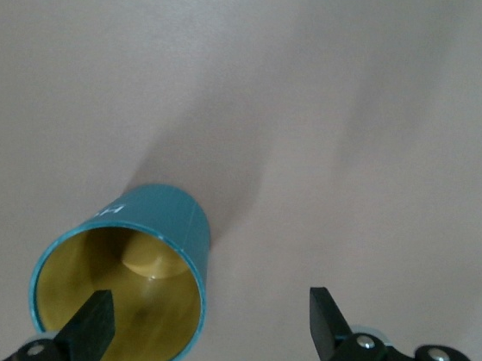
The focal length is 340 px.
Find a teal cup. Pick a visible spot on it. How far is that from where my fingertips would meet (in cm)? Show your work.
Where the fingertips would meet: at (212, 294), depth ≈ 16.4 cm
Teal cup: at (142, 248), depth ≈ 24.5 cm
Forward = object depth − fingertip depth = 24.5 − 16.4 = 8.1 cm
Right of the fingertips ≈ -5.6 cm
Down from the fingertips ≈ -0.4 cm
Straight-line distance = √(forward² + right² + down²) = √(8.1² + (-5.6)² + (-0.4)²) = 9.9 cm
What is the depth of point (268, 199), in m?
0.246
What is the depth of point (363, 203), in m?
0.250
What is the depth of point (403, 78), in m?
0.234
